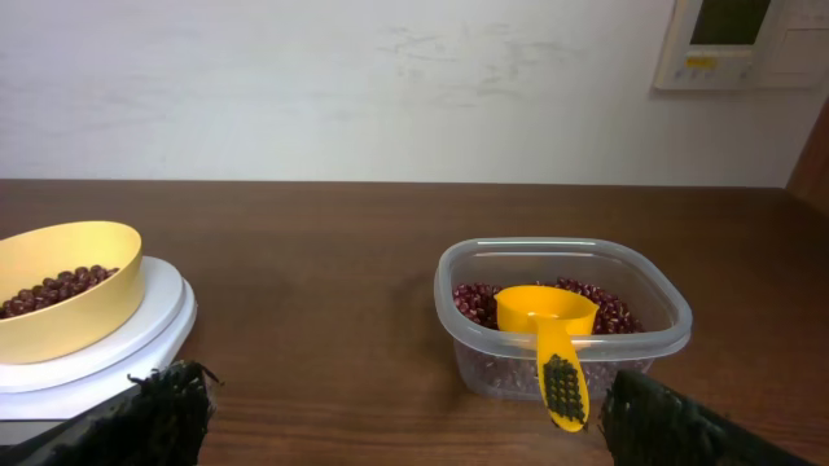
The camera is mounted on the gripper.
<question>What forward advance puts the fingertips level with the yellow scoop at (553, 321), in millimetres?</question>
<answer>136 millimetres</answer>
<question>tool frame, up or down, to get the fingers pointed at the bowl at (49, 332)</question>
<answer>Down</answer>
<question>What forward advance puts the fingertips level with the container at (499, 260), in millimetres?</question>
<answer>226 millimetres</answer>
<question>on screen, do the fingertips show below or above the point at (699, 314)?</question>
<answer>Below</answer>
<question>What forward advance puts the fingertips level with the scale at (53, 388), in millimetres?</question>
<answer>127 millimetres</answer>
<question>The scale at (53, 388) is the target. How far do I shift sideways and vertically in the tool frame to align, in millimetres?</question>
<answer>230 millimetres left; 131 millimetres down</answer>
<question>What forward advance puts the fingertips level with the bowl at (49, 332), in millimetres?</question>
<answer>132 millimetres</answer>
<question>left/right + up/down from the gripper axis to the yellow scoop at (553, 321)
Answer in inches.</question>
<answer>3.3 inches right; 3.2 inches down</answer>
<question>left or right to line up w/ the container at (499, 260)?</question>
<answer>Right</answer>
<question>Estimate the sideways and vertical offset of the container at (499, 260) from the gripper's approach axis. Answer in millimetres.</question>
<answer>69 millimetres right; 90 millimetres down</answer>
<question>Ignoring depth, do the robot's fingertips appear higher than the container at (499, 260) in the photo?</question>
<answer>No</answer>
